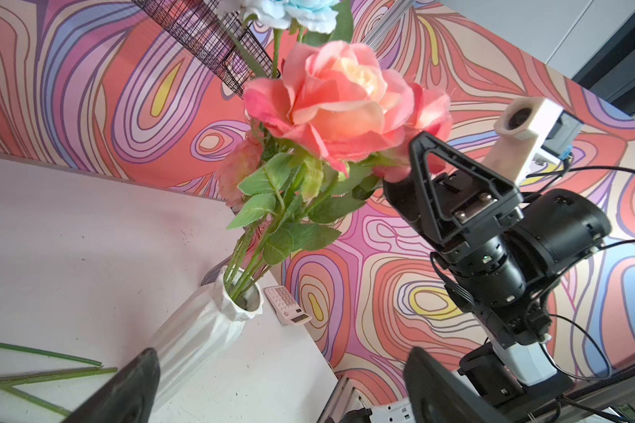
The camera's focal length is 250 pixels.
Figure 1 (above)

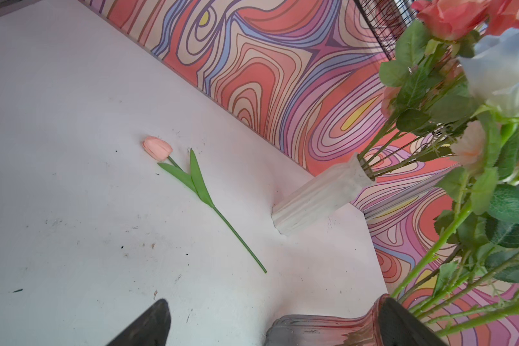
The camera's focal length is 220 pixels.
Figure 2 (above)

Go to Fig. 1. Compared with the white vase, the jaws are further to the right in the image.
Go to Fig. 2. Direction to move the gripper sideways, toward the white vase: right.
